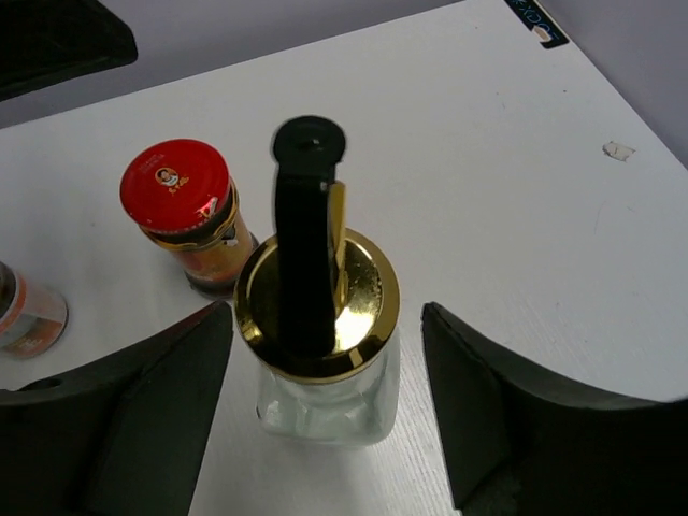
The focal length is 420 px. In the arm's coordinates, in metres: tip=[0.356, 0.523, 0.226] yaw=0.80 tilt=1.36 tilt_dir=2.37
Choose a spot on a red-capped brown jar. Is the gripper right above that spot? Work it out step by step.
Red-capped brown jar: pixel (177, 188)
Where the gripper would land: (333, 403)
Offset right in the picture ≈ -0.093 m
Offset up in the picture ≈ 0.100 m
Picture right, in the arm's axes = (cos(yaw), sin(yaw)) = (cos(0.80), sin(0.80)) = (0.697, 0.717)
Picture up, in the arm's axes = (-sin(yaw), cos(yaw)) = (-0.717, 0.697)
Move = offset right × picture right + offset up × picture up = -0.093 × (0.697, 0.717) + 0.100 × (-0.717, 0.697) = (-0.137, 0.003) m
Goal = tip + move = (0.356, 0.523) + (-0.137, 0.003) = (0.219, 0.526) m
Length of the move = √((-0.137)² + 0.003²) = 0.137 m
Lined up (within 0.02 m)? 0.137 ≥ 0.02, so no
